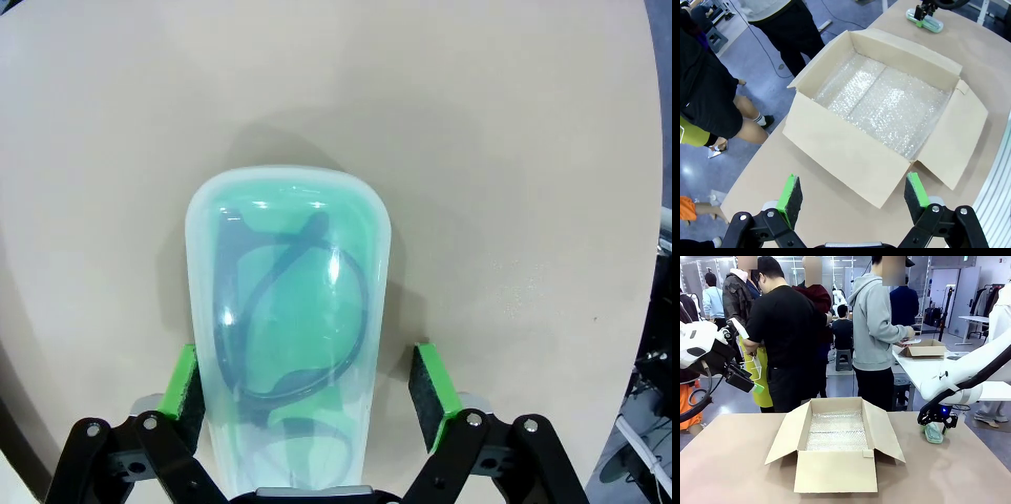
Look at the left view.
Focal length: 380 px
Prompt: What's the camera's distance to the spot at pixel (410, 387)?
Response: Estimated at 146 millimetres.

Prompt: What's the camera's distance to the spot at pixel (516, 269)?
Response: Estimated at 143 millimetres.

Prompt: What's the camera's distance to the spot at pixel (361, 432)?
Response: Estimated at 133 millimetres.

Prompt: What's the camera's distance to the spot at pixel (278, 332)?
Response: Estimated at 116 millimetres.

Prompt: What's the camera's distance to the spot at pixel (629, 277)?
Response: Estimated at 147 millimetres.

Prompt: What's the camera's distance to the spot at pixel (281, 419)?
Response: Estimated at 125 millimetres.

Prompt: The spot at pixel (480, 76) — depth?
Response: It's 119 millimetres away.

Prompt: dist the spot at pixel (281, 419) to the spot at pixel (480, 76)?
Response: Straight line: 141 millimetres.

